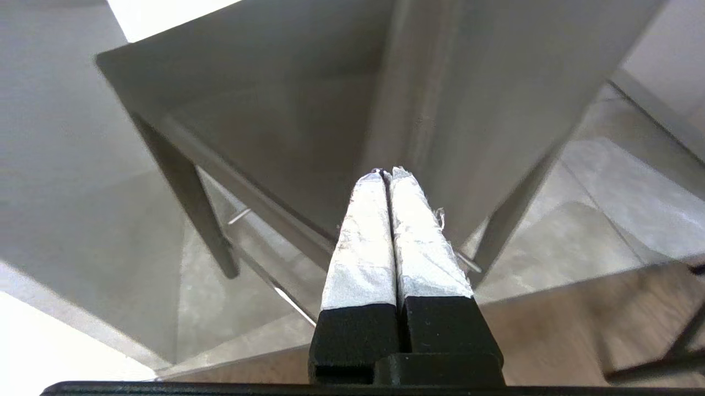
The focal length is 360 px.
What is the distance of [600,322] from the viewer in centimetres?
83.5

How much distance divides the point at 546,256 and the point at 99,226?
97.4cm

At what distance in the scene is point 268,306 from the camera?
82.4 centimetres

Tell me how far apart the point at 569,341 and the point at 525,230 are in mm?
294

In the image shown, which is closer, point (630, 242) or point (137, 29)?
point (137, 29)

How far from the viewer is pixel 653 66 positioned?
3.702 ft

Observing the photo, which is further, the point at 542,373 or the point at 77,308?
the point at 542,373

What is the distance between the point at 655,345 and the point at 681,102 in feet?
2.435

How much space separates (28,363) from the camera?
74.2 cm

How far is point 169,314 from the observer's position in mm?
760

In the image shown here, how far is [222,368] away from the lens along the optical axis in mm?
744

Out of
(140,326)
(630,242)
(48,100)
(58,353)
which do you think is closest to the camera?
(48,100)

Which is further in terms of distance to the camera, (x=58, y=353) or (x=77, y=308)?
(x=58, y=353)

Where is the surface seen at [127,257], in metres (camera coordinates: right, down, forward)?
(-0.395, 0.097, 0.627)

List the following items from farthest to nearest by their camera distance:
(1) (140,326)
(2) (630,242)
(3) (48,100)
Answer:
(2) (630,242)
(1) (140,326)
(3) (48,100)

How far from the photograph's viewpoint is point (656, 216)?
101.8 centimetres

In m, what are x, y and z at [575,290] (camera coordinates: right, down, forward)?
(0.546, 0.217, 0.877)

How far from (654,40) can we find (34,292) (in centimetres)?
160.9

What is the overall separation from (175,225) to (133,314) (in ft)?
1.014

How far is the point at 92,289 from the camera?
0.510 meters

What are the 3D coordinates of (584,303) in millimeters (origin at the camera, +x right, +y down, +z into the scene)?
(557, 245, 858)

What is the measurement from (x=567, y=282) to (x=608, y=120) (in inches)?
26.67

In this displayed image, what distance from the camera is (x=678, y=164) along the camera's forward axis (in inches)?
44.50
